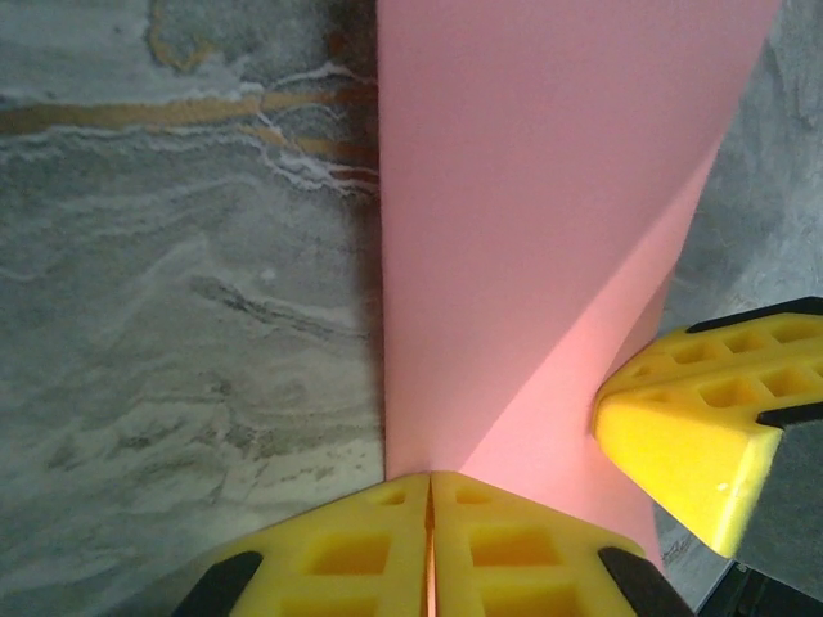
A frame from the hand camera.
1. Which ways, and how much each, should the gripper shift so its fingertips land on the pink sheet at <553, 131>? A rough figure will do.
23 millimetres right, 61 millimetres up, 27 millimetres forward.
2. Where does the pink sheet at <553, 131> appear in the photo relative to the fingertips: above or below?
Above.
